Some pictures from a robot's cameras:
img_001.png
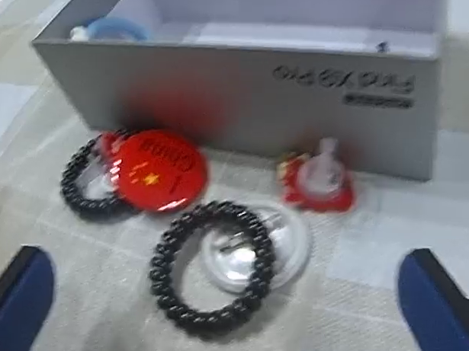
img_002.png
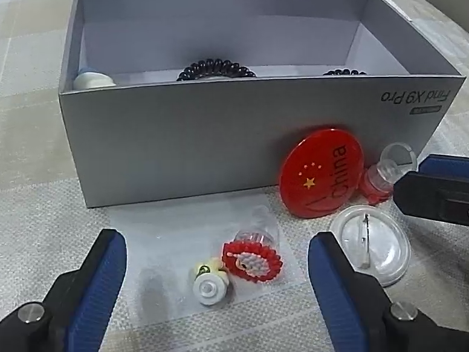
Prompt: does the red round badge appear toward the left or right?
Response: right

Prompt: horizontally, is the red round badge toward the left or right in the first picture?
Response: left

